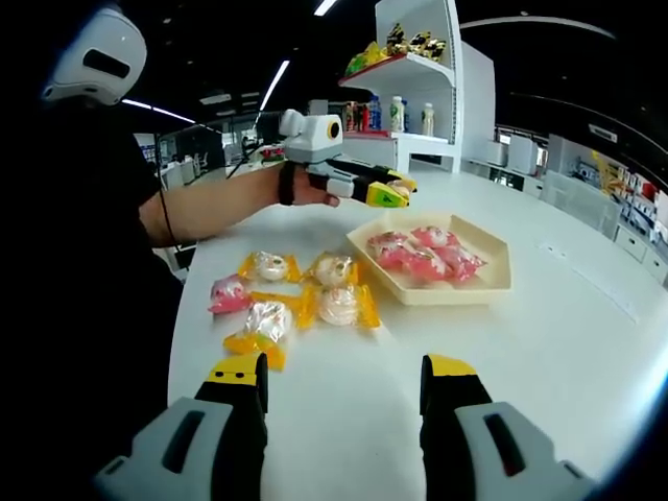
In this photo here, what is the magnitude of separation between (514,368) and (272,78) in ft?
18.031

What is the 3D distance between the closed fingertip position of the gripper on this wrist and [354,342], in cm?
4.2

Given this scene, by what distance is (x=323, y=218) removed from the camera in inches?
15.41

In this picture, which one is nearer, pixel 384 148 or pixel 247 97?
pixel 384 148

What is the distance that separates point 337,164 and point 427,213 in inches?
6.24

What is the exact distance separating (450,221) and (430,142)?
65.8 cm

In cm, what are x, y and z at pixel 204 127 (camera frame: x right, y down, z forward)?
(-338.2, -298.4, 390.7)

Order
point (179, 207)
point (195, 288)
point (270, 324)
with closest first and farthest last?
point (270, 324) → point (195, 288) → point (179, 207)

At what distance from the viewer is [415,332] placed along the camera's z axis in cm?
17.2

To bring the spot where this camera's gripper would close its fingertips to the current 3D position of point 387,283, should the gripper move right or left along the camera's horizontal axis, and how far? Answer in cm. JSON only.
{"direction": "right", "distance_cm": 2.9}

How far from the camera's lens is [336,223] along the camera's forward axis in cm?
37.3

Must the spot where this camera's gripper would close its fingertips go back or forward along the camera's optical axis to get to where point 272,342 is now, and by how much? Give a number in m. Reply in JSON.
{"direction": "forward", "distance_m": 0.024}

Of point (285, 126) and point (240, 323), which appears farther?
point (285, 126)

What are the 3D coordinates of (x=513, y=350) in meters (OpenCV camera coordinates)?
(0.151, 0.088, 0.138)

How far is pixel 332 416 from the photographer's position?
0.363 feet

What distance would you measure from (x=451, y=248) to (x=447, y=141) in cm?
85.1

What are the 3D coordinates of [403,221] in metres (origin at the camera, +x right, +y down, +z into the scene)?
(0.092, -0.045, 0.331)

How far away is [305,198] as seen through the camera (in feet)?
1.087

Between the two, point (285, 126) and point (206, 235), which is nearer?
point (285, 126)

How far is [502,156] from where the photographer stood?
1789mm

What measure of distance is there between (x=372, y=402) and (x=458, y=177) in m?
0.952

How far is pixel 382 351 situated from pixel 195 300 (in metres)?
0.201

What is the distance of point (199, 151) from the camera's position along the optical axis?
4116mm

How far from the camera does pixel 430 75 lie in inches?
27.90

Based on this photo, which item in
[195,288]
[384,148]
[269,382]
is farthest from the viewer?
[384,148]

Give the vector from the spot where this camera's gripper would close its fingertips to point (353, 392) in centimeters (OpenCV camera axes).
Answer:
(-0.5, 4.1, -0.1)

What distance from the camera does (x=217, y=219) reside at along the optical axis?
0.312m
